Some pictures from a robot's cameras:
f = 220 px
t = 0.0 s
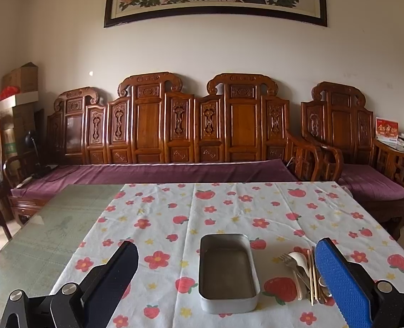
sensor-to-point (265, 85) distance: 1.51 m
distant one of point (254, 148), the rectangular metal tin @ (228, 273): Point (254, 148)
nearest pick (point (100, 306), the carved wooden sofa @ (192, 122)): Point (100, 306)
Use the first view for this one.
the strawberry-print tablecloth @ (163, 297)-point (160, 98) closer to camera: The strawberry-print tablecloth @ (163, 297)
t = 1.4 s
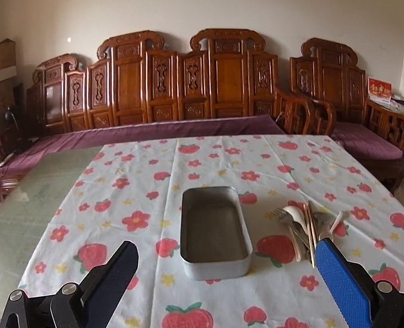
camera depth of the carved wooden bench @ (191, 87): 1.45 m
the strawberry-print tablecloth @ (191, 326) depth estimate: 0.27 m
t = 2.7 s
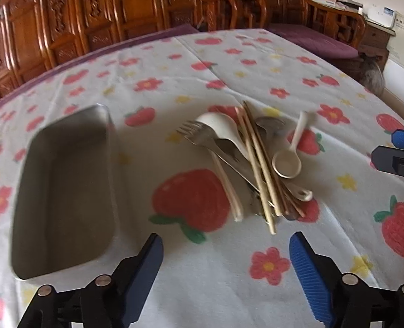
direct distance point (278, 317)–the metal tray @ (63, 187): 0.28 m
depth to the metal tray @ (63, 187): 0.24 m
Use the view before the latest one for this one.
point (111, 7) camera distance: 1.25 m
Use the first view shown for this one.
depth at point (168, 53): 1.53 m
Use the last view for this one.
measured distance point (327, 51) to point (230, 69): 0.77 m
